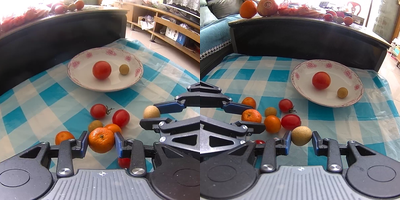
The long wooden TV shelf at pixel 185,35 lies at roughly 0.740m from the camera.
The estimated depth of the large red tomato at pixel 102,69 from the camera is 0.260m.
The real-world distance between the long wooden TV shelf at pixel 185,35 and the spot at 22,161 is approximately 1.164m.
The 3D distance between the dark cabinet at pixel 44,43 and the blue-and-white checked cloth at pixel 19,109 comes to 0.181m.
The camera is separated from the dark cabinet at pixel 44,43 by 0.284m.
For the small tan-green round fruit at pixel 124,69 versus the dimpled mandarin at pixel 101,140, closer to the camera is the dimpled mandarin.
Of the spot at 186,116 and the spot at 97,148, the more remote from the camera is the spot at 186,116.
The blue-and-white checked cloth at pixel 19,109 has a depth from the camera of 0.234m.
